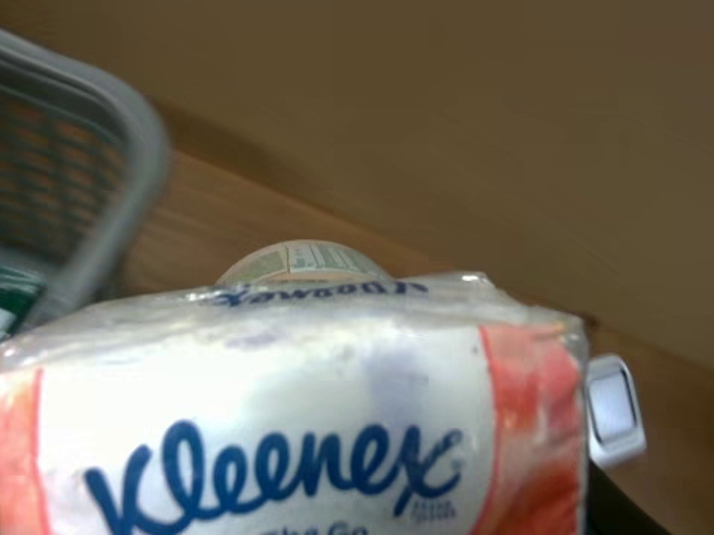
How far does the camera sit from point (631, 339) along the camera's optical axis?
0.73 metres

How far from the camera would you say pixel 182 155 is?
635mm

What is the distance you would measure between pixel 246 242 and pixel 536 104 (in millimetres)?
361

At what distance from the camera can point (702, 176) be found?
0.47 meters

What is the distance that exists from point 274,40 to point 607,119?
32.3 cm

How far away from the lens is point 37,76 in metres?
0.30

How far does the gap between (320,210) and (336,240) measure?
49 millimetres

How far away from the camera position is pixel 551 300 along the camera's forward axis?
0.71 meters

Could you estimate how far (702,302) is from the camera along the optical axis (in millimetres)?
626

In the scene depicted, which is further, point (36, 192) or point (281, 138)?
point (281, 138)

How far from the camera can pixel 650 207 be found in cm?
52.3

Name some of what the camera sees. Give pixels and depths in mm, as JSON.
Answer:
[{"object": "pack", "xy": [281, 431], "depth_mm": 47}]

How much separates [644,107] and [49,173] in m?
0.50

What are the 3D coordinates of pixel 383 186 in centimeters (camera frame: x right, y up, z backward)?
(3.1, 10.0, -59.9)

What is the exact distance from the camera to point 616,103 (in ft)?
1.43

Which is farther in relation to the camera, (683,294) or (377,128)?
(683,294)

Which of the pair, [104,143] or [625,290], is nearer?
[104,143]

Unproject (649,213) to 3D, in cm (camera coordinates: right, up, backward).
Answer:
(31.2, 5.8, -52.9)
